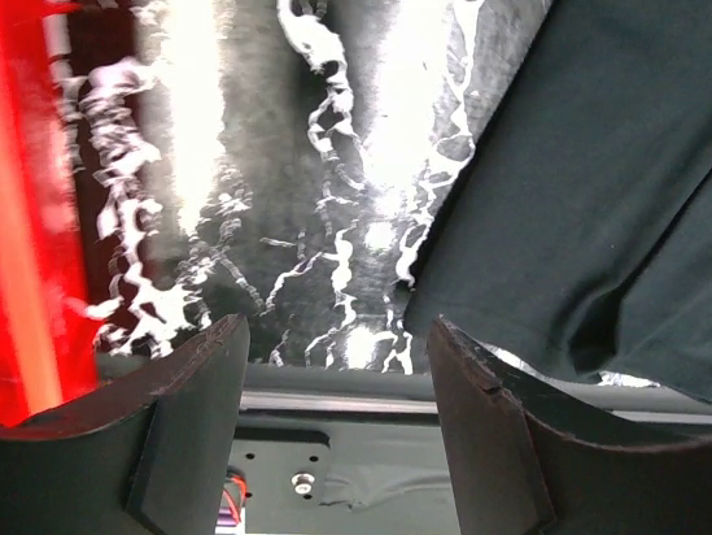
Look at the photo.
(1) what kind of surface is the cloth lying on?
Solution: shiny black marble-look top, white veins
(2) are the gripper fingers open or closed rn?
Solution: They're open, with a clear gap between them.
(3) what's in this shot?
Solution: A close view past two dark gripper fingers of a glossy black marble-look surface with white veins, black fabric on the right and something shiny and red on the left.
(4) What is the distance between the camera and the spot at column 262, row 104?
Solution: Roughly 21.3 cm from the viewpoint.
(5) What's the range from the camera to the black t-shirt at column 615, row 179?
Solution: Maybe 24.5 cm.
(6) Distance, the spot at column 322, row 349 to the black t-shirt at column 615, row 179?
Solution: They're about 17.5 cm apart.
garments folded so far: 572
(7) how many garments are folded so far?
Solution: 572 garments
